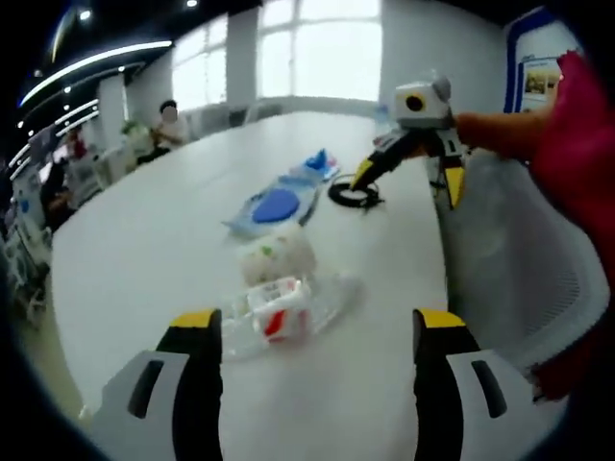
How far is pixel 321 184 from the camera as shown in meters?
0.48

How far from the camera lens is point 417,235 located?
1.082 ft

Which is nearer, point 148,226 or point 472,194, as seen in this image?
point 472,194

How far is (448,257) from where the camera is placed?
302mm

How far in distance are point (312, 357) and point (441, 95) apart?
0.35 meters

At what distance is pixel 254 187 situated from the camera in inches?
18.28

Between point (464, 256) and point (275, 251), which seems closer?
point (275, 251)

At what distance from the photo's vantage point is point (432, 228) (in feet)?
1.15

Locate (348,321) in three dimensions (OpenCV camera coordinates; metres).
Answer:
(0.036, 0.108, 0.209)

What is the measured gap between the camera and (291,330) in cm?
16.8

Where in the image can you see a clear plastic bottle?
(274,312)

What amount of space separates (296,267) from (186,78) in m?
4.45

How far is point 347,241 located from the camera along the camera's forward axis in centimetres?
31.9

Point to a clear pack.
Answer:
[279,204]

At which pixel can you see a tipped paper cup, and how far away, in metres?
[277, 257], 0.218 metres

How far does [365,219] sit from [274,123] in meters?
1.22

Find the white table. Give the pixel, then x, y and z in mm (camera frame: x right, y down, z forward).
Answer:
(144, 250), at (-318, 46, 278)

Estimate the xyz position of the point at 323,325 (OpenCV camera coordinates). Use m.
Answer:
(0.008, 0.110, 0.205)

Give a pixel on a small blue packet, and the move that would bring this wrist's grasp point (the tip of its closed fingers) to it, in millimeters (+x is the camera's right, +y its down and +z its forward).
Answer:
[317,163], offset (7, -211, 393)

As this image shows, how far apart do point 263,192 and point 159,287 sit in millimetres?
284

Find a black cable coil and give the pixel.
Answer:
(354,195)

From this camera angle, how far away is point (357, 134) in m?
0.99

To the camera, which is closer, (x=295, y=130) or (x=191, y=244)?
(x=191, y=244)
